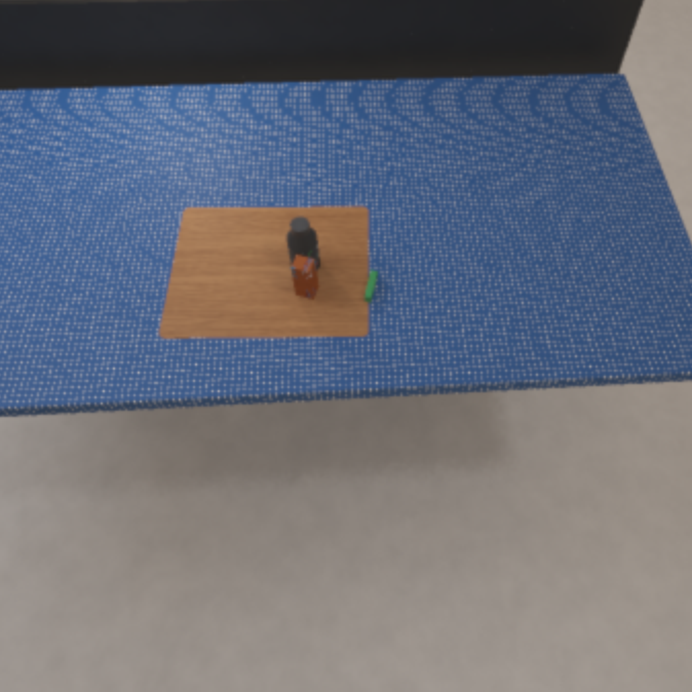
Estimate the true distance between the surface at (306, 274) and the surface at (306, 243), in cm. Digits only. 5
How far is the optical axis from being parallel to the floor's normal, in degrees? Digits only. 30
